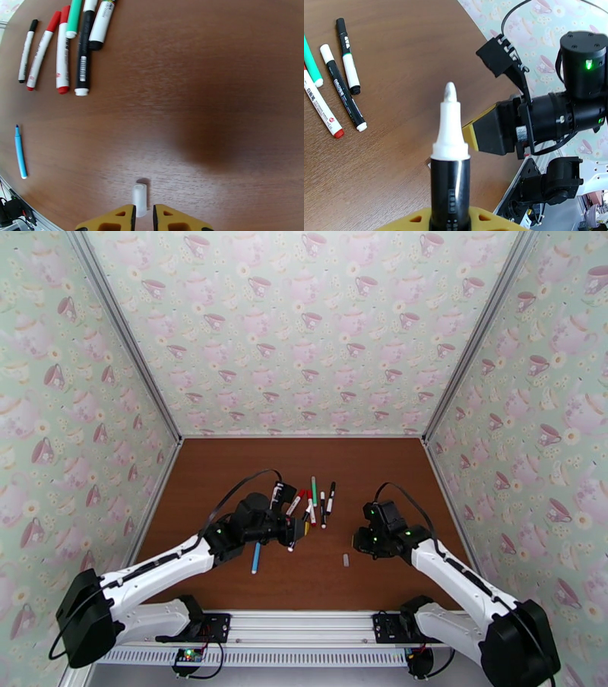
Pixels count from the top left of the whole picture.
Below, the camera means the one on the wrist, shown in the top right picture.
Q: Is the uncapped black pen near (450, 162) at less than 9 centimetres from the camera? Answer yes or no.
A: Yes.
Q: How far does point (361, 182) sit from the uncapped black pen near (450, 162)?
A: 21.8 centimetres.
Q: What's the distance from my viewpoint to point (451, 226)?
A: 6.5 centimetres.
